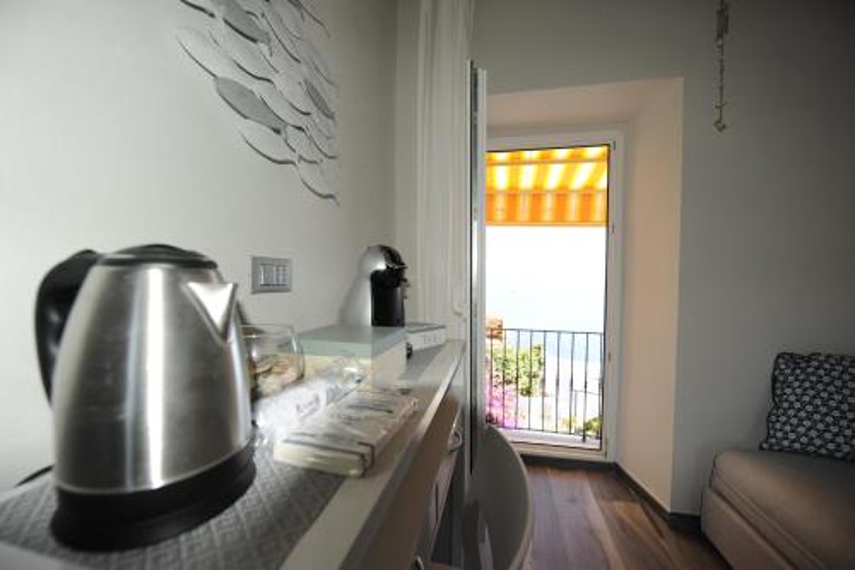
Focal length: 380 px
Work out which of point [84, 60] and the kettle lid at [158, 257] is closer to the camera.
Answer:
kettle lid at [158, 257]
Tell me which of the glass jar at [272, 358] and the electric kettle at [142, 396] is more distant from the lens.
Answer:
glass jar
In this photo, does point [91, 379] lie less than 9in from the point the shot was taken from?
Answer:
No.
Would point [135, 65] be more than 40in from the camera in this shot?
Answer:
No.
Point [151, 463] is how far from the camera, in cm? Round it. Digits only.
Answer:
32
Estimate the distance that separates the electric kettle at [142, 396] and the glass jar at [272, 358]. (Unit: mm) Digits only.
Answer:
199
